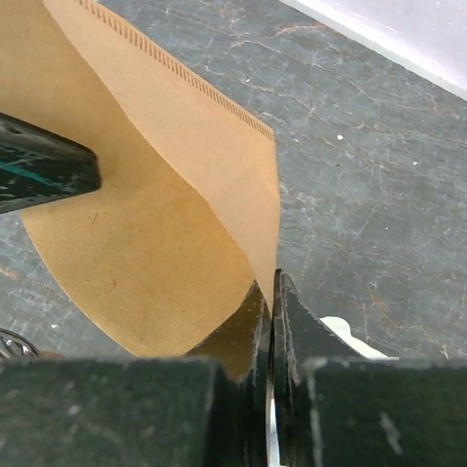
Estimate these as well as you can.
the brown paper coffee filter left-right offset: left 4 centimetres
